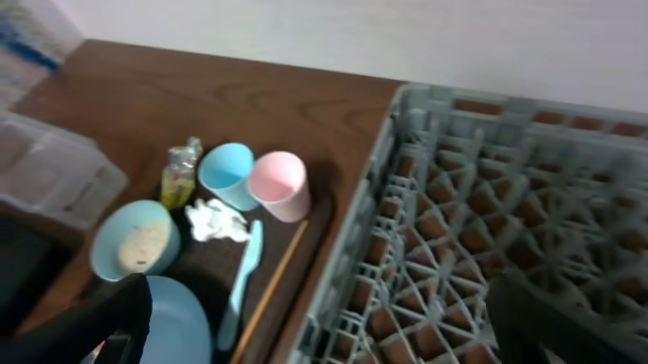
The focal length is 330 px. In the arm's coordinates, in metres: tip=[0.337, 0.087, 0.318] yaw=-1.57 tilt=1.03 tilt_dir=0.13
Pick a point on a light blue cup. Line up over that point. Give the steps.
Light blue cup: pixel (226, 166)
Going straight down, the gripper lands: below the image
Gap right in the image ≈ -0.194 m
Gap up in the image ≈ 0.251 m
Image right, in the arm's axes = (cos(yaw), sin(yaw)) = (cos(-1.57), sin(-1.57)) = (0.001, -1.000)
Image up, in the arm's axes = (-sin(yaw), cos(yaw)) = (1.000, 0.001)
Move = gap right × image right + gap up × image up = -0.194 × (0.001, -1.000) + 0.251 × (1.000, 0.001) = (0.251, 0.194) m
New position = tip + move = (0.337, 0.087) + (0.251, 0.194) = (0.588, 0.281) m
Length of the move = √(0.251² + 0.194²) = 0.317 m
Lined up to begin with (within 0.02 m)? 0.317 ≥ 0.02, so no
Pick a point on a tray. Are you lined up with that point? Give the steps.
Tray: pixel (502, 187)
Going straight down, the gripper lands: below the image
Gap right in the image ≈ 0.176 m
Gap up in the image ≈ 0.209 m
Image right, in the arm's axes = (cos(yaw), sin(yaw)) = (cos(-1.57), sin(-1.57)) = (0.001, -1.000)
Image up, in the arm's axes = (-sin(yaw), cos(yaw)) = (1.000, 0.001)
Move = gap right × image right + gap up × image up = 0.176 × (0.001, -1.000) + 0.209 × (1.000, 0.001) = (0.209, -0.176) m
New position = tip + move = (0.337, 0.087) + (0.209, -0.176) = (0.546, -0.089) m
Length of the move = √(0.209² + (-0.176)²) = 0.273 m
Lined up (within 0.02 m)? 0.273 ≥ 0.02, so no
